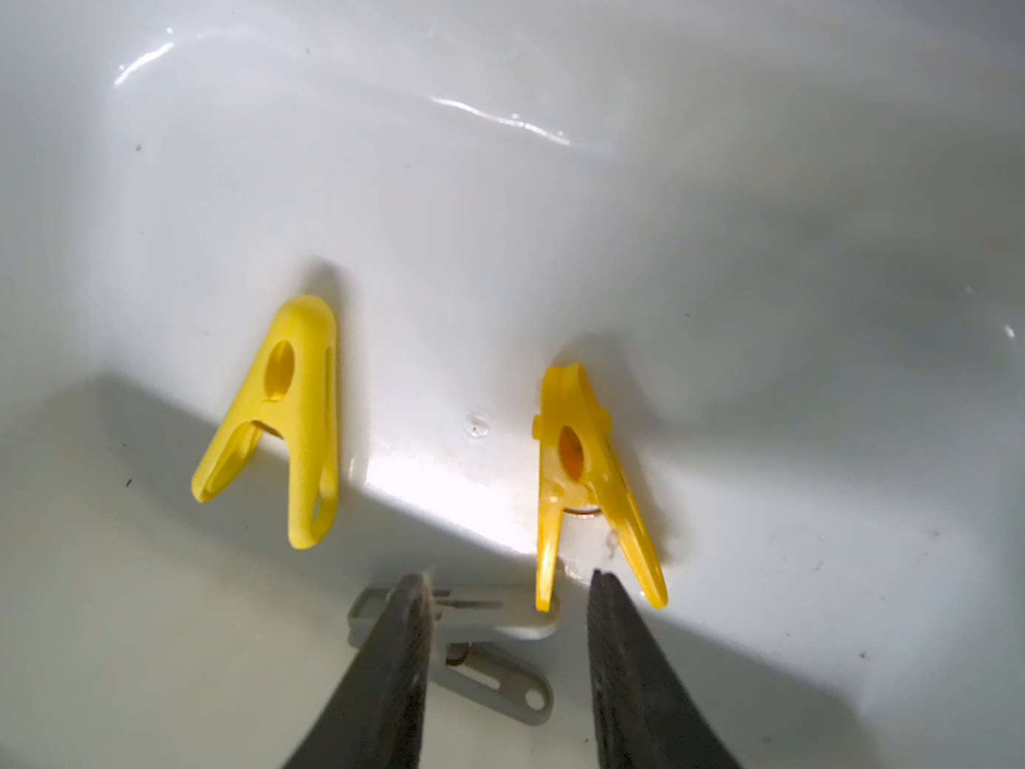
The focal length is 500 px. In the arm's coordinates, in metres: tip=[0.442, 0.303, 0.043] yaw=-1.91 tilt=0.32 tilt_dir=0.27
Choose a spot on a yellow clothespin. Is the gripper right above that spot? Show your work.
Yellow clothespin: at (285, 402)
Spot straight below the gripper: (524, 507)
Offset right in the picture ≈ -0.055 m
Offset up in the picture ≈ 0.027 m
Picture right, in the arm's axes = (cos(yaw), sin(yaw)) = (cos(-1.91), sin(-1.91)) = (-0.333, -0.943)
Picture up, in the arm's axes = (-sin(yaw), cos(yaw)) = (0.943, -0.333)
Move = offset right · picture right + offset up · picture up = -0.055 · (-0.333, -0.943) + 0.027 · (0.943, -0.333) = (0.044, 0.043) m
Target = tip + move = (0.442, 0.303) + (0.044, 0.043) = (0.486, 0.346) m
Distance to move = √(0.044² + 0.043²) = 0.062 m
Lined up (within 0.02 m)? 0.062 ≥ 0.02, so no
